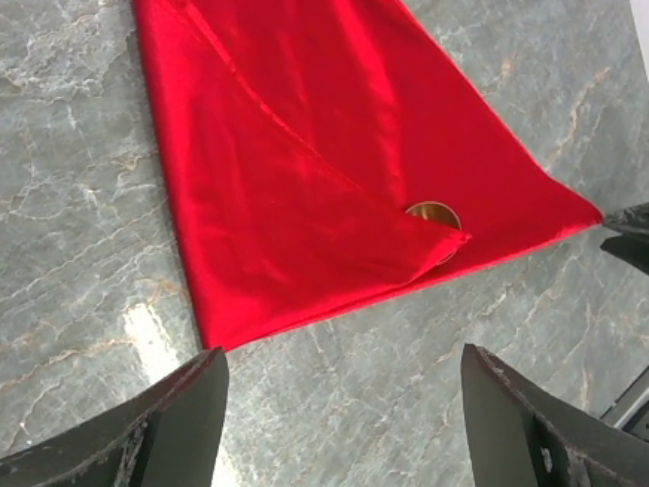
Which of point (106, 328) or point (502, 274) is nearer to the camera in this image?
point (106, 328)

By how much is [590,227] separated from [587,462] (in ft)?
1.767

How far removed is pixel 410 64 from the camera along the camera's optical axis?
0.464 metres

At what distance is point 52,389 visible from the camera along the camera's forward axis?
0.993 feet

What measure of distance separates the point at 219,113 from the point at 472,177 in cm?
23.4

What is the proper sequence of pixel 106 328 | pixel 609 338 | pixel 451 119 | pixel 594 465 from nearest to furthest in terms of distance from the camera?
pixel 594 465
pixel 106 328
pixel 451 119
pixel 609 338

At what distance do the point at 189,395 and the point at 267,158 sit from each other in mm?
284

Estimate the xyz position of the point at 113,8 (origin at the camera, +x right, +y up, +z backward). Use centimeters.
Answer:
(-11.8, 13.1, -34.1)

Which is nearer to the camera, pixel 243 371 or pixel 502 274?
pixel 243 371

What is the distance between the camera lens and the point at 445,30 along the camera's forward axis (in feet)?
1.631

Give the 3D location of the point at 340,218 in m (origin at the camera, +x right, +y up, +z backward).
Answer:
(0.011, 0.017, -0.408)

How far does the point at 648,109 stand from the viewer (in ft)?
2.278

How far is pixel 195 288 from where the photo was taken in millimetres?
347

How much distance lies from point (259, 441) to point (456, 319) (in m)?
0.197

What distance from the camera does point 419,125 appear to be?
0.465 m

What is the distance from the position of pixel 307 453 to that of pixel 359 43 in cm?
29.4

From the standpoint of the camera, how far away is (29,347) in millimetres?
298

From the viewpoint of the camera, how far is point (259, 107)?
1.252ft

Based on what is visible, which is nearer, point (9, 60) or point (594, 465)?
point (594, 465)

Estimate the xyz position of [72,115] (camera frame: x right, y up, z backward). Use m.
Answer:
(-0.135, 0.068, -0.322)

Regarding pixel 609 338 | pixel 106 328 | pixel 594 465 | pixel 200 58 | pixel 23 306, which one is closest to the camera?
pixel 594 465

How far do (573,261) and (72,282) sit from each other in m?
0.469

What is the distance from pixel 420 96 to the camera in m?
0.468
